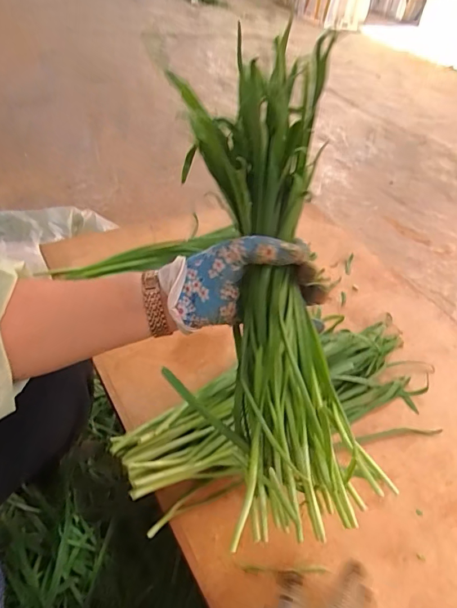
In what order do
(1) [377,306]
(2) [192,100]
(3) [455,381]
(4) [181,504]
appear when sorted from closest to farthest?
(2) [192,100]
(4) [181,504]
(3) [455,381]
(1) [377,306]

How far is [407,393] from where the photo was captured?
24.05 inches

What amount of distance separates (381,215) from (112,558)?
1554 mm

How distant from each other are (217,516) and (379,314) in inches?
18.01

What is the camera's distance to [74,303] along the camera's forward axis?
0.35 metres

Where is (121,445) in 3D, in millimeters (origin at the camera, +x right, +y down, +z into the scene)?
(-124, 164, 466)

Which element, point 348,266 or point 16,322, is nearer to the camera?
point 16,322

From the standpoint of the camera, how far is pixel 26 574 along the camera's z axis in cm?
50.3

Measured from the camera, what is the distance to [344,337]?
62.2 cm

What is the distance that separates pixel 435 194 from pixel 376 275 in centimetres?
137.0

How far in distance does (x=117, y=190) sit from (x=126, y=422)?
44.90 inches

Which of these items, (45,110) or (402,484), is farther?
(45,110)

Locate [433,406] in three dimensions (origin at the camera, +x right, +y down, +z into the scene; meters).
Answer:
(0.304, 0.153, 0.599)

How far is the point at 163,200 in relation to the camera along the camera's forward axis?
4.774 ft

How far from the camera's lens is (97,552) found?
0.52 meters

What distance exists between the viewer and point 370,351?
626 mm

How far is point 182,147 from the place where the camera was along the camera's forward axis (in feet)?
5.44

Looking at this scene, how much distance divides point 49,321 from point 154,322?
0.292 feet

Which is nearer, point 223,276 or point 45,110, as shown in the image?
point 223,276

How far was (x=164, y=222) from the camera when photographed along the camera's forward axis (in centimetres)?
80.4

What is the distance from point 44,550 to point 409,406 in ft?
1.78

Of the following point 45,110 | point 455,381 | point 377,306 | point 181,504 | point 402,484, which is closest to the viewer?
point 181,504

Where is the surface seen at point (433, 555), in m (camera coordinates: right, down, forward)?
(0.230, 0.284, 0.453)
